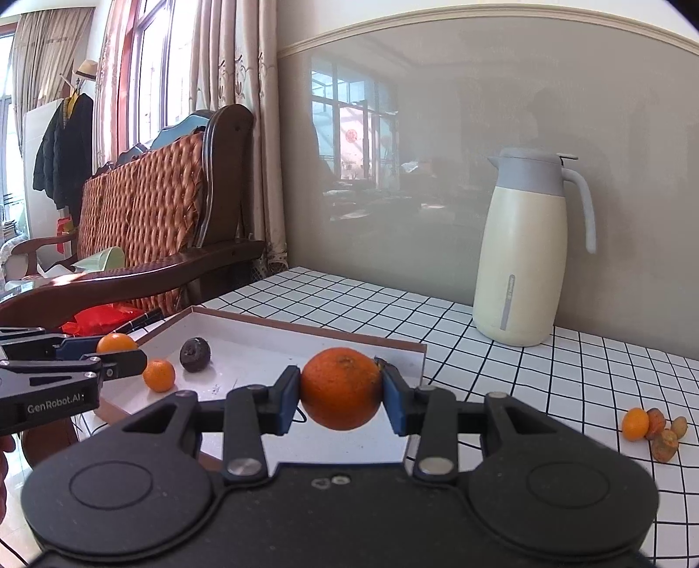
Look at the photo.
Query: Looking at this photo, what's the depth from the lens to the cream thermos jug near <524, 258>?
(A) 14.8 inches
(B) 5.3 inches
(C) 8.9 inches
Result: (A) 14.8 inches
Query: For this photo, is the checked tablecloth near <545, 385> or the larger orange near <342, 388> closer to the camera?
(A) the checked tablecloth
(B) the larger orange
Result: (B) the larger orange
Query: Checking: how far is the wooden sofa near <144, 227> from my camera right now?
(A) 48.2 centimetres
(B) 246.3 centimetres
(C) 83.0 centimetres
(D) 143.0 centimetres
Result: (C) 83.0 centimetres
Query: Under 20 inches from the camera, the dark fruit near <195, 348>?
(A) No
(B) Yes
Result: (B) Yes
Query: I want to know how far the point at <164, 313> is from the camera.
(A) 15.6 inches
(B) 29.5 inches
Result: (B) 29.5 inches
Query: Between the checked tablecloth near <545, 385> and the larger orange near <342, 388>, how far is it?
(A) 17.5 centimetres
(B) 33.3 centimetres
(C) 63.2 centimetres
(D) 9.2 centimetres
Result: (B) 33.3 centimetres
